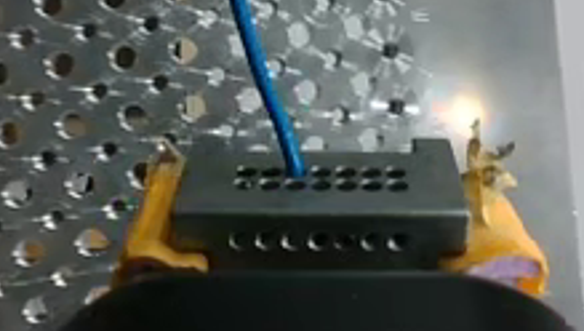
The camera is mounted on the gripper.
Find the depth of the surface at (x=177, y=89).
10.7 inches
Find the depth of the surface at (x=92, y=65).
10.5 inches
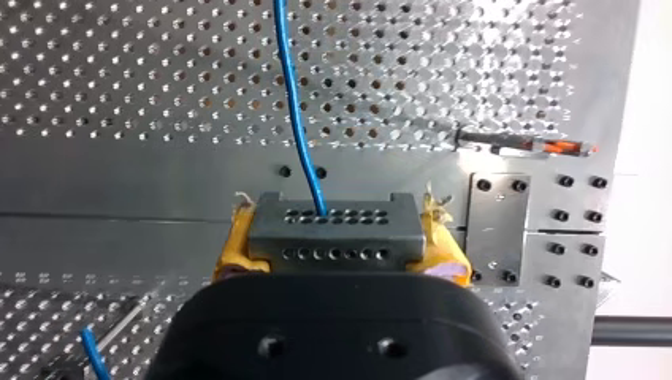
Find the depth of the surface at (x=525, y=182).
15.9 inches
Find the depth of the surface at (x=430, y=65).
15.4 inches
